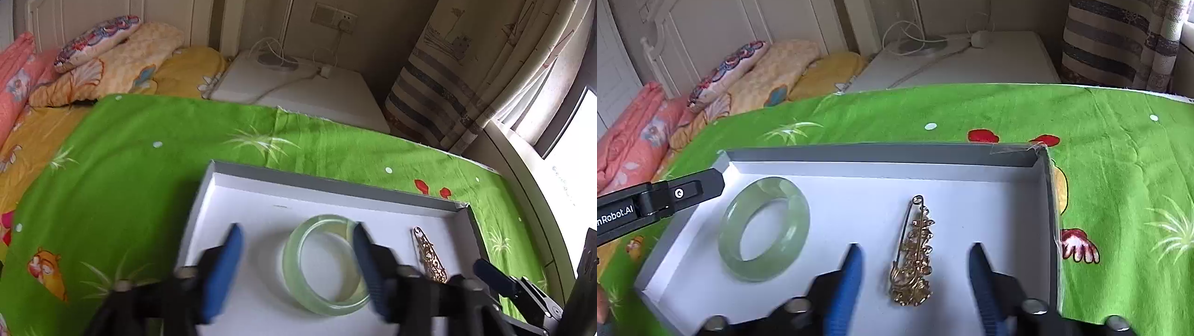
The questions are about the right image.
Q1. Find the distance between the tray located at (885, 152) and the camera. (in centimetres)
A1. 19.8 centimetres

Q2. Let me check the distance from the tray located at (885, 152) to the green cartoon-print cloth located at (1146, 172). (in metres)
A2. 0.197 metres

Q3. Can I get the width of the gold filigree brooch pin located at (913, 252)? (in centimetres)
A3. 2.0 centimetres

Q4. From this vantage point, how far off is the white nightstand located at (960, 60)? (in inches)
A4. 26.7 inches

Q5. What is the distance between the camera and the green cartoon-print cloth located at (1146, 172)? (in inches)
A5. 6.4 inches

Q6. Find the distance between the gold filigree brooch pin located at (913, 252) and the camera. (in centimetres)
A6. 15.6 centimetres

